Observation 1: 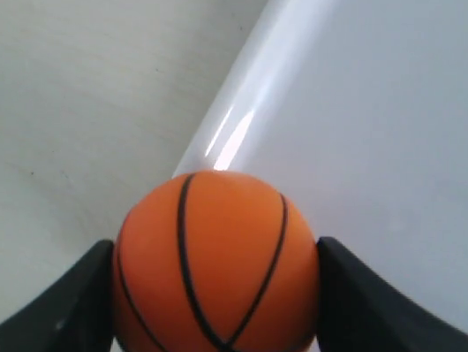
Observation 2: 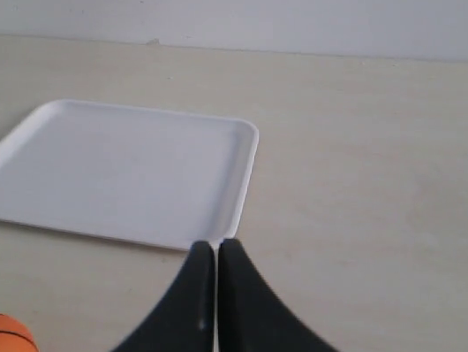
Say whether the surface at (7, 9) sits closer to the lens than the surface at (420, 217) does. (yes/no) No
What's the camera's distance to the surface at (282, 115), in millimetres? ~509mm
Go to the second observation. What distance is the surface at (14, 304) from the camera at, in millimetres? ~303mm
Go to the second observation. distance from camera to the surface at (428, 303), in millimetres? ~314mm
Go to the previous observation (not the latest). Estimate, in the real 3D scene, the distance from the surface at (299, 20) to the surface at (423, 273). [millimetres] ~90mm
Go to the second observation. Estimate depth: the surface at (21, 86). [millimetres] ~551mm
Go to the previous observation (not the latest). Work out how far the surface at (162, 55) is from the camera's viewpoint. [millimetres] ~164mm
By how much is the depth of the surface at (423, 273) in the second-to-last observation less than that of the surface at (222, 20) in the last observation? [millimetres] 494mm
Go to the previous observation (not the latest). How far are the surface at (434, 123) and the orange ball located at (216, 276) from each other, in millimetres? ~90mm
